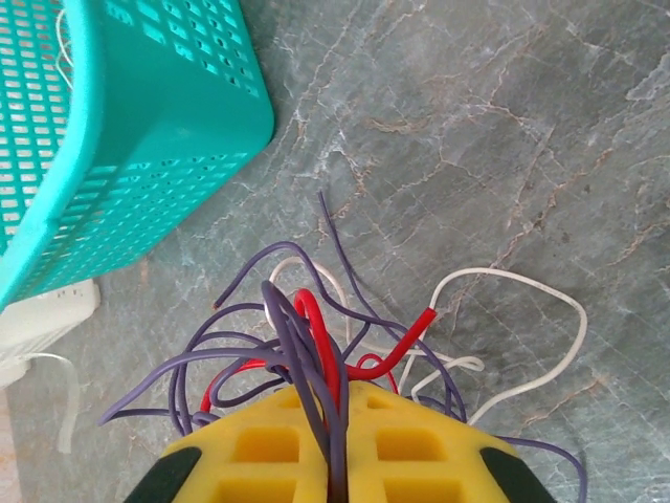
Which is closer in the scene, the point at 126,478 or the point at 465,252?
the point at 465,252

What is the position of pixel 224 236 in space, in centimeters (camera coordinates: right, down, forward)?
(-7.0, -0.7, 25.0)

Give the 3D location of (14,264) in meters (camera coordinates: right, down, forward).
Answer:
(-0.135, 0.007, 0.168)

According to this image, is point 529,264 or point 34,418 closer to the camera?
point 529,264

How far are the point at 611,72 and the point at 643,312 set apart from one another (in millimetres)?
72

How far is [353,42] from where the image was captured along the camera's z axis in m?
0.18

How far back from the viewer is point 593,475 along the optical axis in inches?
5.09

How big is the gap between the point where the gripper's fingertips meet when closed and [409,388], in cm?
8.6

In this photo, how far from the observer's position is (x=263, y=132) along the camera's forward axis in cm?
20.5

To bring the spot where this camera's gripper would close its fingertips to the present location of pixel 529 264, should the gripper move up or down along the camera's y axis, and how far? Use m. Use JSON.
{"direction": "up", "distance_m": 0.030}

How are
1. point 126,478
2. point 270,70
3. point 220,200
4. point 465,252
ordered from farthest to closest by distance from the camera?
point 126,478, point 220,200, point 270,70, point 465,252

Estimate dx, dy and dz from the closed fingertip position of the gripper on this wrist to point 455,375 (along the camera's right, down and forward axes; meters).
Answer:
(0.045, 0.014, 0.065)

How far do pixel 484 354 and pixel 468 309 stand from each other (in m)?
0.02

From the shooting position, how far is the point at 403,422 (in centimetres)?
7.2

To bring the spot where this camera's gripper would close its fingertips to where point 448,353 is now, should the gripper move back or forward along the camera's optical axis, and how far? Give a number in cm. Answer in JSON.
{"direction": "forward", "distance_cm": 6.6}

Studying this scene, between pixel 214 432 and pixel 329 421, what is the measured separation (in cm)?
2.0

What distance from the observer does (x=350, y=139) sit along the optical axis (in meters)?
0.19

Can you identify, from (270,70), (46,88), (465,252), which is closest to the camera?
(465,252)

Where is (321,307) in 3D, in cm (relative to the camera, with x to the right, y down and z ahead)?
(-0.9, 2.9, 20.1)

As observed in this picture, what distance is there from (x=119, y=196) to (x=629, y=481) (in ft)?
0.70

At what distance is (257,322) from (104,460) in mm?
291

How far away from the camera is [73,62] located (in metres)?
0.11

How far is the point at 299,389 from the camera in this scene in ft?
0.23

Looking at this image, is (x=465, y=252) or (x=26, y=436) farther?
(x=26, y=436)

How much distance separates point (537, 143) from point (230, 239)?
174 millimetres

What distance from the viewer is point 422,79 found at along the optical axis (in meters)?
0.16

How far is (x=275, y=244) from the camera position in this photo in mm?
216
